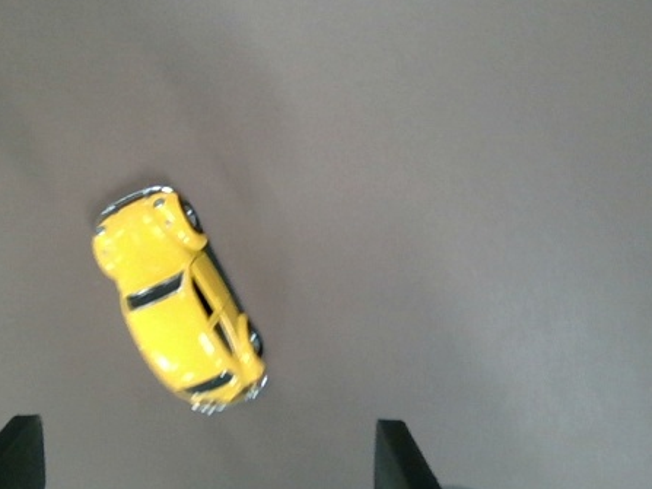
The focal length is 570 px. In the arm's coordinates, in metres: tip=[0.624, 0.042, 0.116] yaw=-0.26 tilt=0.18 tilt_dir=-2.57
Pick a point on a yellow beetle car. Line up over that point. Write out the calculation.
Yellow beetle car: pixel (197, 340)
Spot straight below the gripper: (255, 294)
Offset right in the picture ~ -0.020 m
Offset up in the picture ~ -0.010 m
Picture right, in the arm's axes = (cos(yaw), sin(yaw)) = (cos(-0.26), sin(-0.26)) = (0.966, -0.257)
Picture up, in the arm's axes = (-sin(yaw), cos(yaw)) = (0.257, 0.966)
Move = offset right * picture right + offset up * picture up = -0.020 * (0.966, -0.257) + (-0.010) * (0.257, 0.966) = (-0.022, -0.005) m
Target = tip + move = (0.624, 0.042) + (-0.022, -0.005) = (0.602, 0.037) m
Distance to move = sqrt((-0.022)**2 + (-0.005)**2) = 0.023 m
Lined up before the move (within 0.02 m)? 0.023 >= 0.02, so no
